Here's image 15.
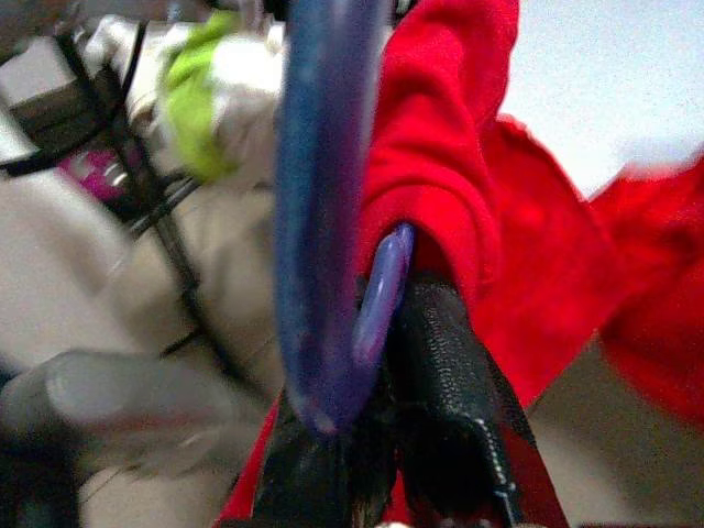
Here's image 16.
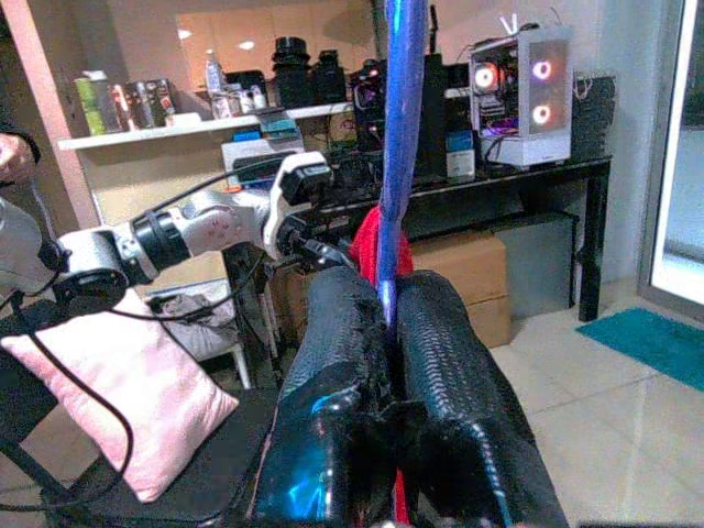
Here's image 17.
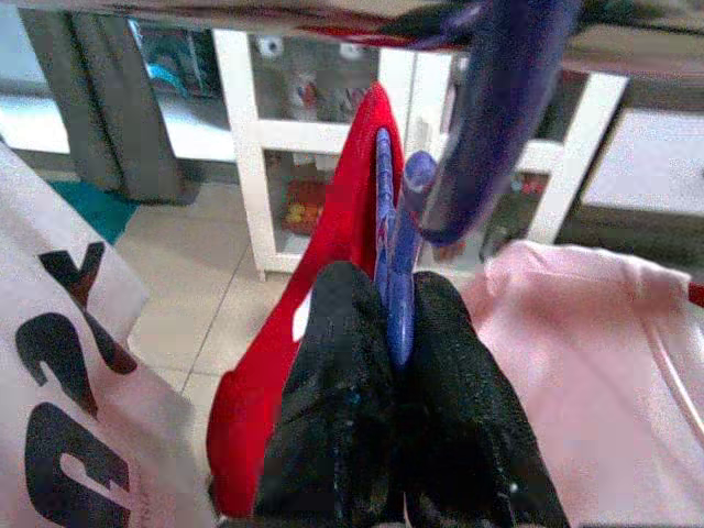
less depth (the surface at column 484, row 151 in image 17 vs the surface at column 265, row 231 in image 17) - The surface at column 484, row 151 in image 17.
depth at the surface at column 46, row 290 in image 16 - 36.9 centimeters.
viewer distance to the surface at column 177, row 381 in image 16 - 88.2 centimeters.
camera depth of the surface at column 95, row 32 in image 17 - 100.3 centimeters.
